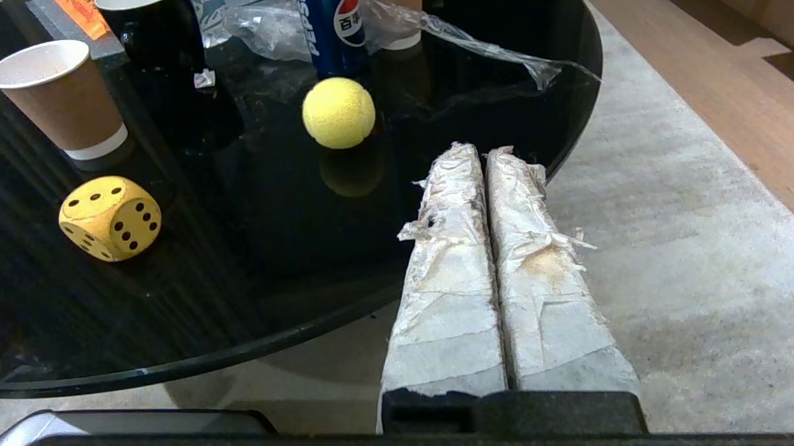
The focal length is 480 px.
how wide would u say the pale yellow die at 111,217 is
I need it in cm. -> 6.8 centimeters
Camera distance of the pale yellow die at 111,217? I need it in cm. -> 35.5 centimeters
